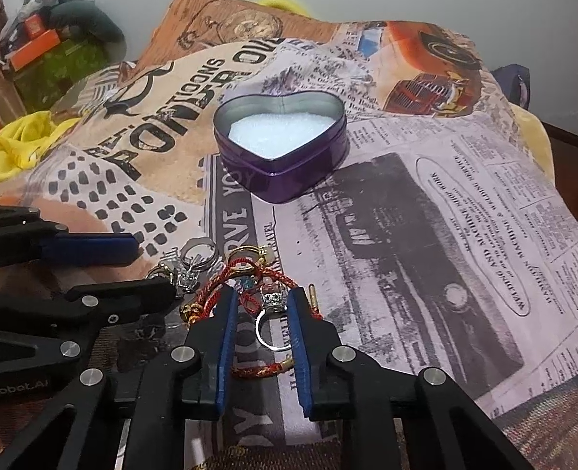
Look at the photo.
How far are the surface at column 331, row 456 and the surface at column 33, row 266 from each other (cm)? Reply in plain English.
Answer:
The vector from the surface at column 331, row 456 to the surface at column 33, row 266 has a length of 17.5 cm.
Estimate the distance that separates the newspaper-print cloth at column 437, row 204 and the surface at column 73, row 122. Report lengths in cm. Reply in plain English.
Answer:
The straight-line distance between the newspaper-print cloth at column 437, row 204 and the surface at column 73, row 122 is 67.3 cm.
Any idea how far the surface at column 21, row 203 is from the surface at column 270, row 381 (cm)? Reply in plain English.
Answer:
A string stretched from the surface at column 21, row 203 to the surface at column 270, row 381 would measure 20.7 cm.
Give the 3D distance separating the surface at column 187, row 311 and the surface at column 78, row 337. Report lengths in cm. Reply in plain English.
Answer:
In the real scene, the surface at column 187, row 311 and the surface at column 78, row 337 are separated by 5.9 cm, point to point.
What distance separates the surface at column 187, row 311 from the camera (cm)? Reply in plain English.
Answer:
The surface at column 187, row 311 sits 13.5 cm from the camera.
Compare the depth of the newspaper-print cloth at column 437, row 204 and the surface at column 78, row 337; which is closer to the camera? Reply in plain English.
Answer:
Of the newspaper-print cloth at column 437, row 204 and the surface at column 78, row 337, the lower depth value goes to the surface at column 78, row 337.
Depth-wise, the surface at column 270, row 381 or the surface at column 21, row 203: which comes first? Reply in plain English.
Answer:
Between the surface at column 270, row 381 and the surface at column 21, row 203, the one that comes first in depth is the surface at column 270, row 381.
